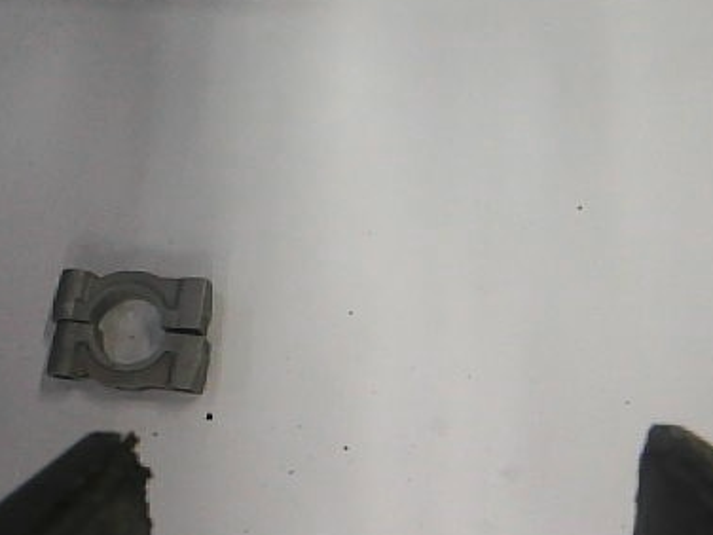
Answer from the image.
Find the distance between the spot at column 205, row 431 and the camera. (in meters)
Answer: Roughly 0.320 m.
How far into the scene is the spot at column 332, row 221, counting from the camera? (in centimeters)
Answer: Roughly 34.4 cm.
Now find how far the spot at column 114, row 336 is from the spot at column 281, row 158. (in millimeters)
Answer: Roughly 90 mm.
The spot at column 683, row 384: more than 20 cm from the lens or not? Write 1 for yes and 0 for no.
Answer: 1
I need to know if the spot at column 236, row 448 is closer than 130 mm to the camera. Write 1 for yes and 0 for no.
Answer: 0
